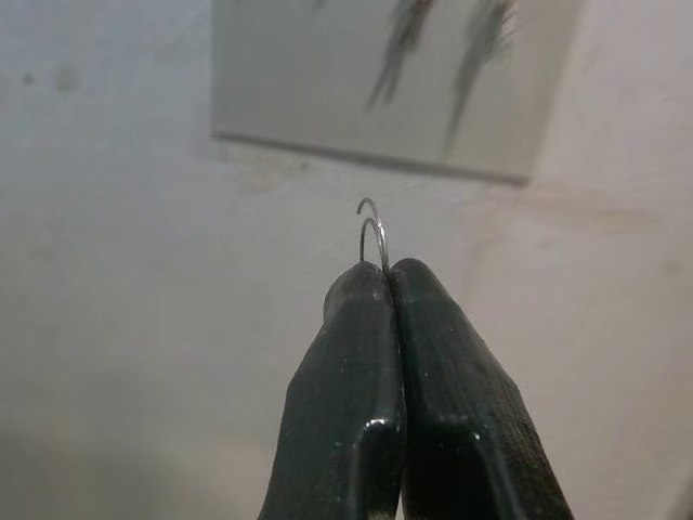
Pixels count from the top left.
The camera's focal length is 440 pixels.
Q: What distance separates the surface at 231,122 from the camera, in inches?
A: 16.8 inches.
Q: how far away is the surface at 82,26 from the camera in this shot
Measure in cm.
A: 41.8 centimeters.
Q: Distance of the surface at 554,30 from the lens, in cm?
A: 33.9 centimeters.
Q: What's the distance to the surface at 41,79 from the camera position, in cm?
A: 44.7 centimeters.
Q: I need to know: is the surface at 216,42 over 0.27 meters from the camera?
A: Yes.
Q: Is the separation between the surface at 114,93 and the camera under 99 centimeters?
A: Yes.
